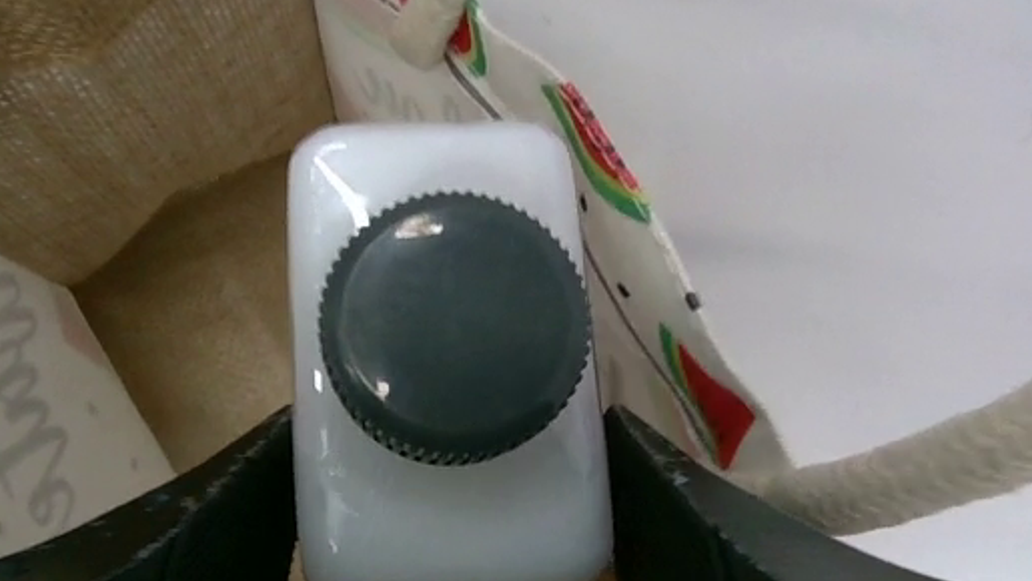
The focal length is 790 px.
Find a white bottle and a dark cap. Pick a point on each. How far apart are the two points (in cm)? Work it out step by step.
White bottle: pixel (451, 433), depth ≈ 10.0 cm
Dark cap: pixel (455, 317), depth ≈ 10.2 cm
Offset in the image plane ≈ 1.5 cm
Depth offset = 10.2 − 10.0 = 0.2 cm
Straight-line distance = √(offset in the image plane² + depth offset²) = √(1.5² + 0.2²) = 1.5 cm
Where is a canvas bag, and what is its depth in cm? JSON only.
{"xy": [33, 191], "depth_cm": 18.9}
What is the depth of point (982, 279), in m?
0.308
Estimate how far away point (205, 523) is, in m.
0.092
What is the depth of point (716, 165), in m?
0.307
